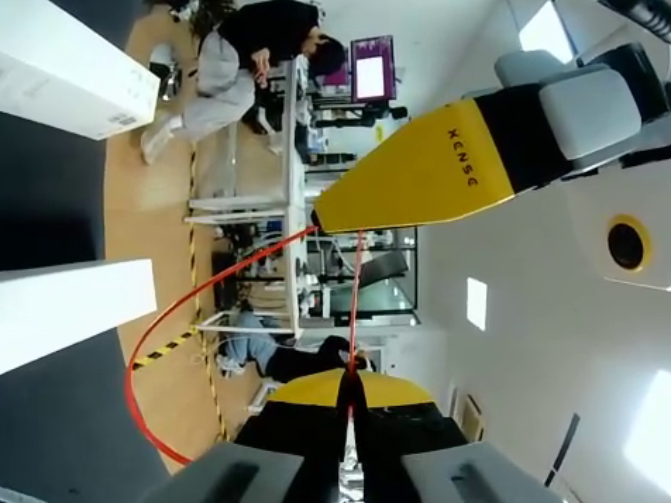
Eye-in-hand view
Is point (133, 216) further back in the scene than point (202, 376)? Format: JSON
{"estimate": false}
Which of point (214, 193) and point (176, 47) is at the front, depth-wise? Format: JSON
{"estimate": "point (176, 47)"}
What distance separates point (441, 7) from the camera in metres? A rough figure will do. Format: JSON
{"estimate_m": 2.2}
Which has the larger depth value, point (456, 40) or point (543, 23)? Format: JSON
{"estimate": "point (456, 40)"}
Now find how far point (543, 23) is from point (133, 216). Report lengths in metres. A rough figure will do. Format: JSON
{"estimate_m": 3.1}
